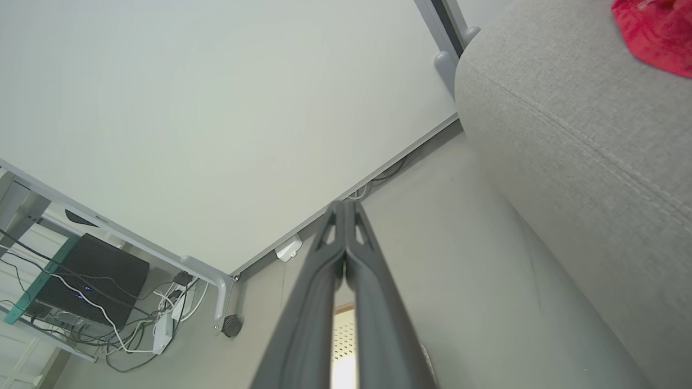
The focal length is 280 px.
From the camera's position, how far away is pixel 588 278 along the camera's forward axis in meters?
0.24

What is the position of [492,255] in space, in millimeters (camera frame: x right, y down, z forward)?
(282, 118, 524)

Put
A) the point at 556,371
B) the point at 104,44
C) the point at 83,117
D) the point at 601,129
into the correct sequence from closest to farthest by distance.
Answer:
1. the point at 601,129
2. the point at 556,371
3. the point at 104,44
4. the point at 83,117

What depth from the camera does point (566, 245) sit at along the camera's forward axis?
0.854ft

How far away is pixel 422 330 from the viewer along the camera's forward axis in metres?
0.52

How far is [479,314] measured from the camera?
0.48 metres

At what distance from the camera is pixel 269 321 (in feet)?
2.64

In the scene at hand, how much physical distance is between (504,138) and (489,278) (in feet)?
1.03

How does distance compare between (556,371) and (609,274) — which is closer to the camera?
(609,274)

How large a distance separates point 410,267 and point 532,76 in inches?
18.31

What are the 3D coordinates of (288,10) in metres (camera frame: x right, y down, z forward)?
(-0.115, -0.362, 0.531)

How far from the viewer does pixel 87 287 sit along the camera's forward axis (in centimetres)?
148.5

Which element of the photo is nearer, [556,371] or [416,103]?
[556,371]

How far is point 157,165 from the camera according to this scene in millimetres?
682

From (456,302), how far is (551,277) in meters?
0.16

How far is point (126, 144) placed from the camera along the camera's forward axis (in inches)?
25.16

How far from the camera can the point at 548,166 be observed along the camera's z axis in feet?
0.76

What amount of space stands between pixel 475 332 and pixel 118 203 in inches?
35.80

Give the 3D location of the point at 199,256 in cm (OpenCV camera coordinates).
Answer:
(-48.3, 20.3, 89.3)

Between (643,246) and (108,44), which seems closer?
(643,246)

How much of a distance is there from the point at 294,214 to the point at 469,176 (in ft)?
1.66

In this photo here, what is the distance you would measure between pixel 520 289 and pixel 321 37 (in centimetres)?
61.3

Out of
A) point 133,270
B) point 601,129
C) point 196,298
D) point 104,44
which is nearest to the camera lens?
point 601,129
